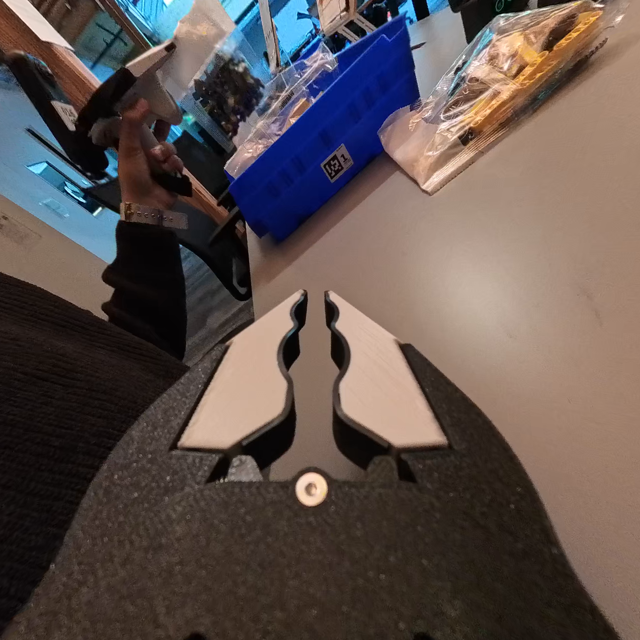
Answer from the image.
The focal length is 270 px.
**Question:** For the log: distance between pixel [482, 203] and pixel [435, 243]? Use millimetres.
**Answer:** 46 mm

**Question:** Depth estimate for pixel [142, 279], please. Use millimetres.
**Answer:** 382 mm

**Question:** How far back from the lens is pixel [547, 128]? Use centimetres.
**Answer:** 21.6 cm

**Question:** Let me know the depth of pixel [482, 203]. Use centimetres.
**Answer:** 21.2 cm

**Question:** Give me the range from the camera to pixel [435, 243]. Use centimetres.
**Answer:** 21.8 cm

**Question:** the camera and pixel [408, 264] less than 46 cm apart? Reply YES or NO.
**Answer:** YES

